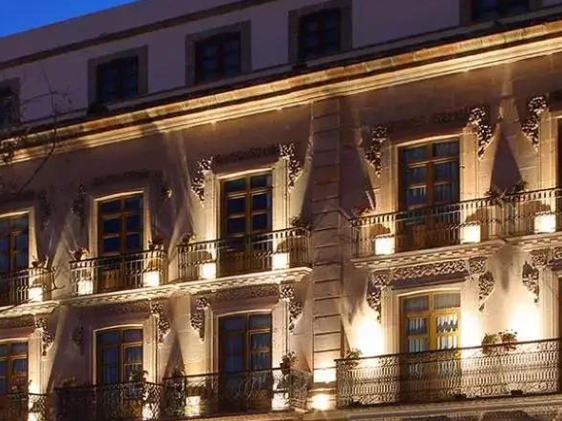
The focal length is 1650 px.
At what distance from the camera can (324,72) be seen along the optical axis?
3260 centimetres

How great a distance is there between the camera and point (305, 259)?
32.8m

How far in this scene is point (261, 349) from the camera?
33.5 meters

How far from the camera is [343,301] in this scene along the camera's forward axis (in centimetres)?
3208

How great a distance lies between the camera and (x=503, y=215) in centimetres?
3044

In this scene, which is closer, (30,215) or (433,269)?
(433,269)

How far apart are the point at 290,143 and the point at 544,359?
7.29 meters

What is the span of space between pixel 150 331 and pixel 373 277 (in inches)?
220

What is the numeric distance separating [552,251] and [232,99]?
7771 millimetres

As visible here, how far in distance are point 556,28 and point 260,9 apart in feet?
26.1

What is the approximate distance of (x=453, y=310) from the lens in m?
31.1

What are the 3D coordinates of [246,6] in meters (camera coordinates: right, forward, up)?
(-0.74, 35.72, 4.41)

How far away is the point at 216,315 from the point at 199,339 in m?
0.63

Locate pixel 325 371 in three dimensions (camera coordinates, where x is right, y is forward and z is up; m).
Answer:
(0.87, 32.14, -3.14)

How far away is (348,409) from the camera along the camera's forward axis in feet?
103

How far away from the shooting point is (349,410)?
103 feet

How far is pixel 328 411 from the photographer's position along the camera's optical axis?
31.7 m

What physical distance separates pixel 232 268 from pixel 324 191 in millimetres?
2677

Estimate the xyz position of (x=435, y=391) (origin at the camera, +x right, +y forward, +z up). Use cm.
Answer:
(287, 3056, -336)

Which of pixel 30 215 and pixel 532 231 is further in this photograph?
pixel 30 215

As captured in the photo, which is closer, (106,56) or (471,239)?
(471,239)
